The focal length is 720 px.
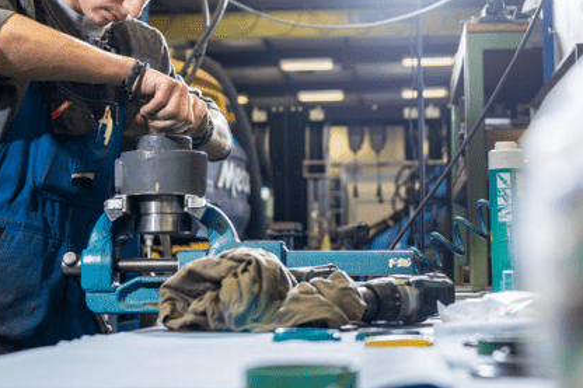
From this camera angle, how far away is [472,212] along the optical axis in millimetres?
2761

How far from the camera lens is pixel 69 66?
1.38 m

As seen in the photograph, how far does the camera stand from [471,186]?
267 centimetres

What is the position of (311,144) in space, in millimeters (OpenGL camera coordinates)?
(200, 473, -6927)

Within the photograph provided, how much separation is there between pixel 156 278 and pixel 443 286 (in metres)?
0.46

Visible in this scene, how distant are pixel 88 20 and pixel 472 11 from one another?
257 inches

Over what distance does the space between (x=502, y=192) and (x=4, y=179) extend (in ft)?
3.30

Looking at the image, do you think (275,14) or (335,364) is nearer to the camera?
(335,364)

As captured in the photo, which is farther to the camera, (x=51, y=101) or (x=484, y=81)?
(x=484, y=81)

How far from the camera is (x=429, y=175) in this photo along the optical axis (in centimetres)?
673

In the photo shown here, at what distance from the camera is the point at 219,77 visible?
4.10 metres

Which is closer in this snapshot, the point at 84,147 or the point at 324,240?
the point at 84,147

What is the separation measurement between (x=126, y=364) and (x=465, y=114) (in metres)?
2.50

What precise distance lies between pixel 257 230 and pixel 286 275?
11.4 ft

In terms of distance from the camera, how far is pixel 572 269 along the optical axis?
241mm

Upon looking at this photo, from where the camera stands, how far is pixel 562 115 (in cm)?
29

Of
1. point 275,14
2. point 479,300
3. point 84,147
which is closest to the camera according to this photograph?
point 479,300

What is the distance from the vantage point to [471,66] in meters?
2.74

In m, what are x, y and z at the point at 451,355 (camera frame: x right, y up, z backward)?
(0.12, -0.12, -0.54)

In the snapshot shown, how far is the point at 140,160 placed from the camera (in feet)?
3.88

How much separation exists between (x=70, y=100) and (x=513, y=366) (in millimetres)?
1351

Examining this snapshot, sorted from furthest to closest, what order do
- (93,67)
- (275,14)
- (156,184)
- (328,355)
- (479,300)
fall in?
(275,14)
(93,67)
(156,184)
(479,300)
(328,355)

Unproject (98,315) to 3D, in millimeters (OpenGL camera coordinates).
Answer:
(-410, -258, -1628)
